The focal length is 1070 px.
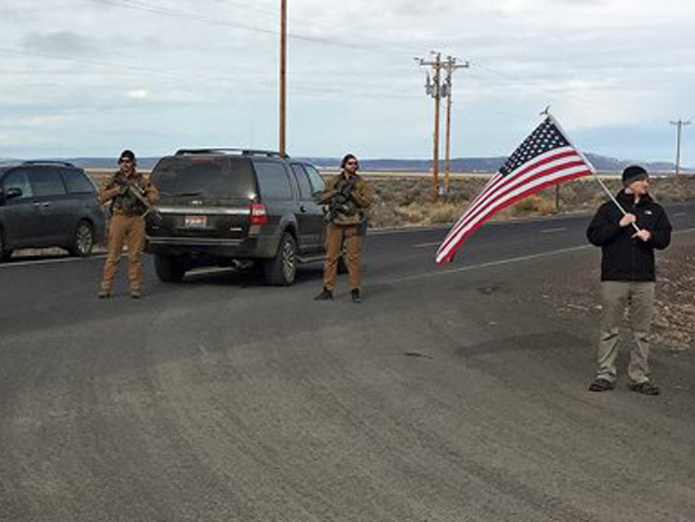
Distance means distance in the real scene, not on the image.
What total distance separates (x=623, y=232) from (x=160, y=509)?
480cm

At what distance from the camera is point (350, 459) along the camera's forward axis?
6.34m

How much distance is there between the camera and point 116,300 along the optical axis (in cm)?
1348

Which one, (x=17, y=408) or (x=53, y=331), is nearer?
(x=17, y=408)

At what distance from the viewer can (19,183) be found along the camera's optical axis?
19.2 meters

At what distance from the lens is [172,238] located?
1502 centimetres

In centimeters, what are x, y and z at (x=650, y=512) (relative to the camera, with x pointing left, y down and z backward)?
(-157, 130, -556)

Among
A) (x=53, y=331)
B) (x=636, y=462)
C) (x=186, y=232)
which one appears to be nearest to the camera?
(x=636, y=462)

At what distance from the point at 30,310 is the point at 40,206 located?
732cm

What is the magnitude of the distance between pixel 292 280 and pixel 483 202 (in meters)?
6.40

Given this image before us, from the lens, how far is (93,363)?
9.05 m

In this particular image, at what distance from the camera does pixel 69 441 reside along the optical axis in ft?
21.5

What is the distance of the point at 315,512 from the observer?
531 centimetres

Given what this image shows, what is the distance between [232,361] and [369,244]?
1655 centimetres

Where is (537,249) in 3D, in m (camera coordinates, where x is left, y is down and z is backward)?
(-4.51, -0.27, -25.41)

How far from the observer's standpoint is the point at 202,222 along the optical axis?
14.9 meters

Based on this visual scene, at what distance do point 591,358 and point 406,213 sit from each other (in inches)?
1444

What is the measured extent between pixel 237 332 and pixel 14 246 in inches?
363

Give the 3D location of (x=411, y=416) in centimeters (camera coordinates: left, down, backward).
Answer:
(-45, 109, -751)

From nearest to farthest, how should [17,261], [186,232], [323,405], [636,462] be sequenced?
1. [636,462]
2. [323,405]
3. [186,232]
4. [17,261]

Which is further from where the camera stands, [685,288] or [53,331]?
[685,288]

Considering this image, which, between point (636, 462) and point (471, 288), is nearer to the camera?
point (636, 462)

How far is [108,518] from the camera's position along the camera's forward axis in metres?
5.17
